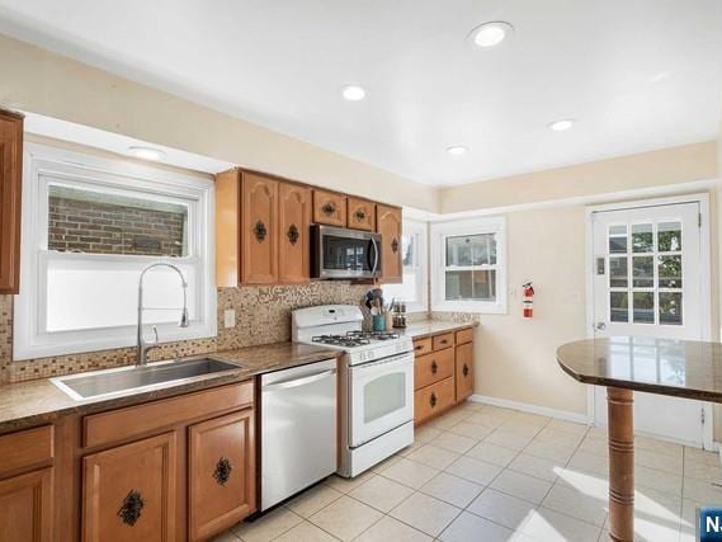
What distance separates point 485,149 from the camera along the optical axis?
3100 millimetres

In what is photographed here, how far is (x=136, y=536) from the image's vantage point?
176 cm

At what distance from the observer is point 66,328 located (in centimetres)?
217

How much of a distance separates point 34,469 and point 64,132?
155cm

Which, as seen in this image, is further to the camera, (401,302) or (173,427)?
(401,302)

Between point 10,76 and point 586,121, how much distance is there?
123 inches

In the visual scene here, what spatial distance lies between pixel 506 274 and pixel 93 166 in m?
3.68

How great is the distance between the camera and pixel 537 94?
218 cm

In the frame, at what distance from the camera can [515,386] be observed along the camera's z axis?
4.07m

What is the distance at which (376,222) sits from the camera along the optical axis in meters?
3.58

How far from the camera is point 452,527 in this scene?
217cm

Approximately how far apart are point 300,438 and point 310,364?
447mm

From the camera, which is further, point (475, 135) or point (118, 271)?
point (475, 135)

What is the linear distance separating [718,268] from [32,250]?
4.59 metres

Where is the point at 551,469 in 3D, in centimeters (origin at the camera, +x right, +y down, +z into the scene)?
(139, 144, 279)

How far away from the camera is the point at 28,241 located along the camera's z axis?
6.71 feet

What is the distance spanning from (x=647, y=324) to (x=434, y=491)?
2378 millimetres

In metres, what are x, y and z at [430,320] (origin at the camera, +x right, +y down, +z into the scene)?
(0.85, 0.60, 4.66)

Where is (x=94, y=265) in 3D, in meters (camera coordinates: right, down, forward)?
(-1.55, -0.03, 2.30)

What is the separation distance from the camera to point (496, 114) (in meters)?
2.46

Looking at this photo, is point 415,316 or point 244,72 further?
point 415,316

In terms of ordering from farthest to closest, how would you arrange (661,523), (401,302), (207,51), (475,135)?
(401,302), (475,135), (661,523), (207,51)

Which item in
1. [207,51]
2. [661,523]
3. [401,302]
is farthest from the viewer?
[401,302]
